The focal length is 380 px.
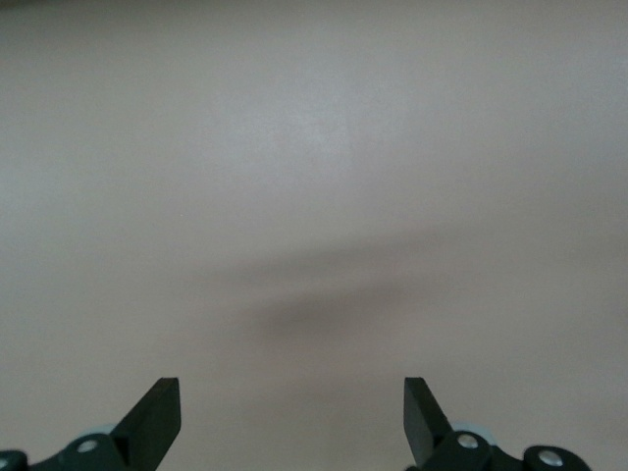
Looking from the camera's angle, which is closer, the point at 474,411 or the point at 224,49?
the point at 224,49

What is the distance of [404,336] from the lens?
61.0 centimetres

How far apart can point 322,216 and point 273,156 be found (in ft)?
0.379

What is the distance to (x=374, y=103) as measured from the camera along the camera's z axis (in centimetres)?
55.3

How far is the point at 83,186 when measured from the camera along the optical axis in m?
0.576

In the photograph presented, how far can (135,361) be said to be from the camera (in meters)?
0.622

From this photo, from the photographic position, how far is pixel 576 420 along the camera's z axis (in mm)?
631

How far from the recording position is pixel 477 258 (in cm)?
58.9

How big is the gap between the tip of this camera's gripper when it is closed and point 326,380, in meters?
0.490

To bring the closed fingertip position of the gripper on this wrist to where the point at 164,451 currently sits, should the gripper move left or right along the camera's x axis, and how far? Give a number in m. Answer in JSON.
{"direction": "left", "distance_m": 0.044}

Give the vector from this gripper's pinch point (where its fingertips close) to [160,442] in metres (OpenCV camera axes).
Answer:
(-0.045, 0.009, -0.031)

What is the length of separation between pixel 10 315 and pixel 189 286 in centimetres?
29.9

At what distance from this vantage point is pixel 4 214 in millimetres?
583

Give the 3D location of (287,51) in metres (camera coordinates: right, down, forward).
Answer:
(-0.043, -0.270, 0.542)

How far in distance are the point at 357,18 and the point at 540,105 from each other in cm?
29.4

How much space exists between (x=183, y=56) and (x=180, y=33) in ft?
0.100

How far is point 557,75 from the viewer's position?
544mm

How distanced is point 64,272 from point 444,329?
61.1 centimetres

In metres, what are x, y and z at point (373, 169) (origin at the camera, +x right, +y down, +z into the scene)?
(0.084, -0.105, 0.569)

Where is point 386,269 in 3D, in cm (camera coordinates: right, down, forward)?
(10.7, 4.6, 59.3)

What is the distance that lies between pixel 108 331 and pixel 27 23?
1.534 ft

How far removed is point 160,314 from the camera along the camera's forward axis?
60.9 centimetres

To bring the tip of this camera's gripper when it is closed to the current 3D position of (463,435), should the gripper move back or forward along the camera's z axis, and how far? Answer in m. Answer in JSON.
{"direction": "back", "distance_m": 0.060}
